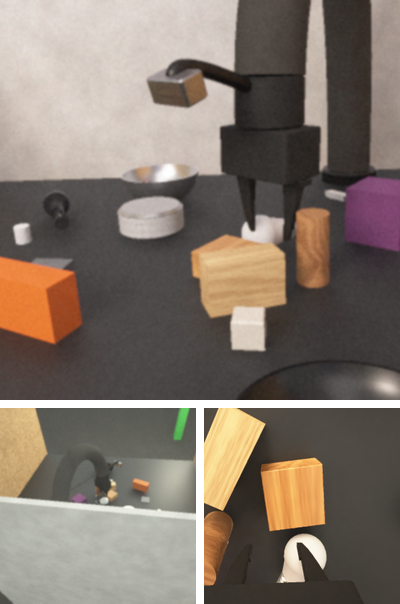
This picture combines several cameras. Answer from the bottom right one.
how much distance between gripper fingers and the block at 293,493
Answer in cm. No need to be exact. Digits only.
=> 5
